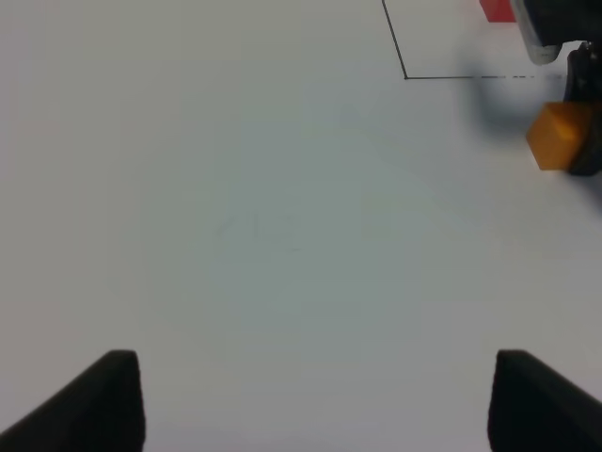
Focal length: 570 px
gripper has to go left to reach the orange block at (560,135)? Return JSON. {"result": false}
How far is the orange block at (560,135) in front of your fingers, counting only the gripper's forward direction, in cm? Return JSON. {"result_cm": 35}
